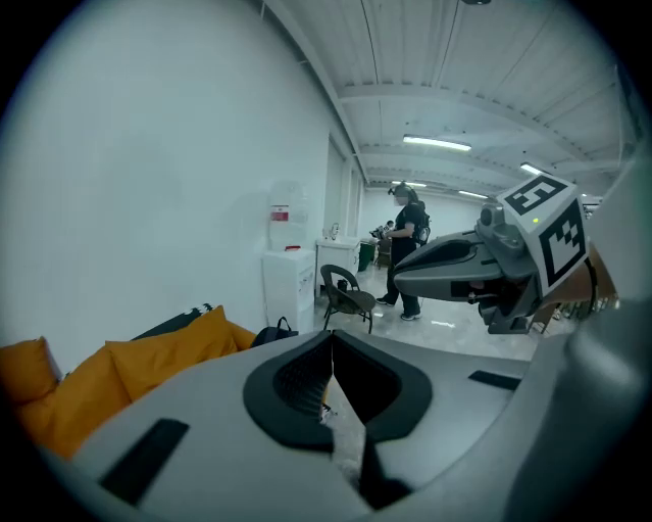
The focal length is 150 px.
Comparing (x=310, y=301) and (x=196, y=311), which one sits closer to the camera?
(x=196, y=311)

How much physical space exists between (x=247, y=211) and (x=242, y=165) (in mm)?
282

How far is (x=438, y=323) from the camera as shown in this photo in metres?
1.657

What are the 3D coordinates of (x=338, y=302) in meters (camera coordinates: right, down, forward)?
(0.109, 0.375, 1.358)

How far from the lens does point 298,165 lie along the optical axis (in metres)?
1.306

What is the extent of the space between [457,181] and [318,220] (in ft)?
15.547

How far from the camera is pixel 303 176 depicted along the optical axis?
143.0 cm

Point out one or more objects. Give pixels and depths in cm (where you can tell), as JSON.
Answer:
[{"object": "dark chair", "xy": [346, 295], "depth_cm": 110.0}, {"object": "standing person", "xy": [410, 249]}, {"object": "backpack", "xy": [274, 333], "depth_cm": 58.5}, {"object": "white cabinet", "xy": [288, 281], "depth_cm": 99.9}]

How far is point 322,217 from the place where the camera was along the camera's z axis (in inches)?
81.36

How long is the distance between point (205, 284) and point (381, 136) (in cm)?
357.4

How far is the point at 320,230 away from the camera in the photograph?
2056 millimetres

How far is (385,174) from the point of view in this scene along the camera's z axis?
13.559 ft

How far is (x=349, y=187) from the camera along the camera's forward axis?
10.790 ft

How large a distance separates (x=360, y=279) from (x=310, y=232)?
1.631 m

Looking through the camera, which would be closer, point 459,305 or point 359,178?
point 459,305

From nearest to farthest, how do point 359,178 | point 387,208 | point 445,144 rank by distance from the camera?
point 445,144 < point 359,178 < point 387,208

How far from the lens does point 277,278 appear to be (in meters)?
1.024

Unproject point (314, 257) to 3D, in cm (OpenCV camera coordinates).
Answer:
(-8.7, -2.4, 119.5)
